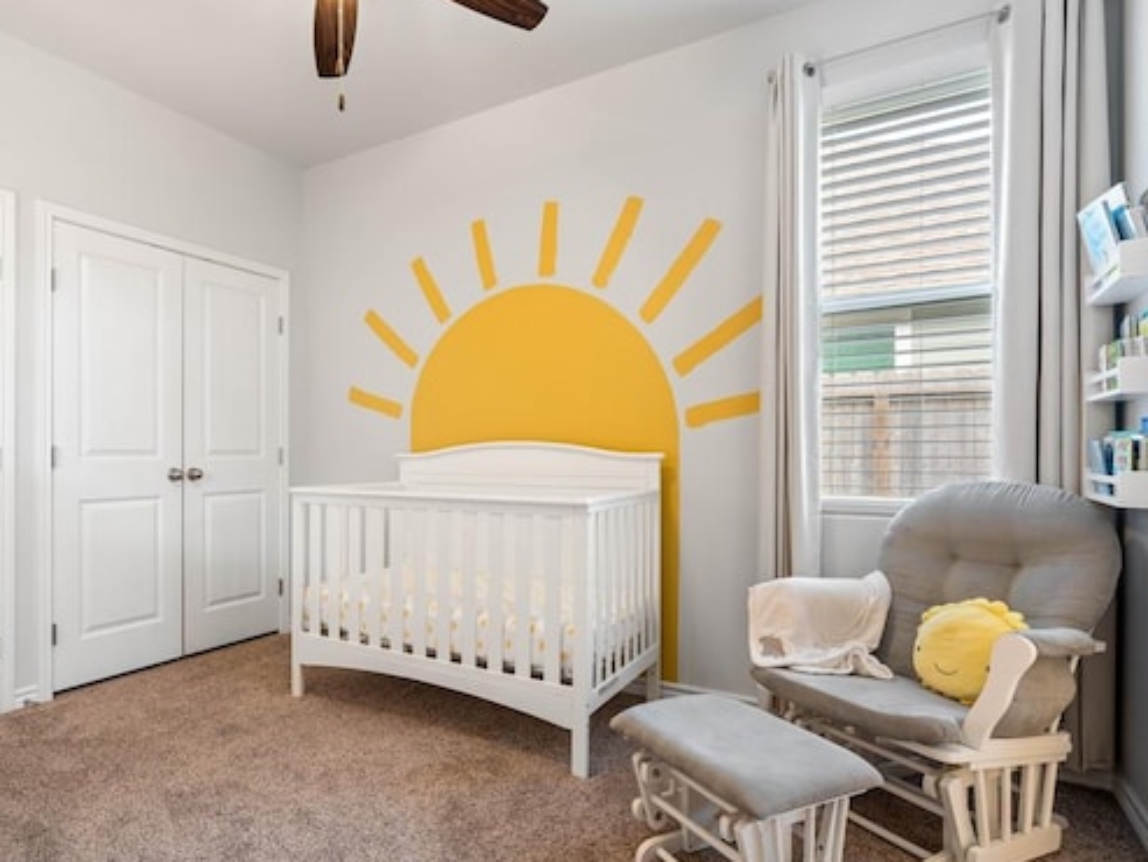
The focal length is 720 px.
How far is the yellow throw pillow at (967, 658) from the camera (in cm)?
178.8
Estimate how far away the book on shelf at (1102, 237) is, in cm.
174.9
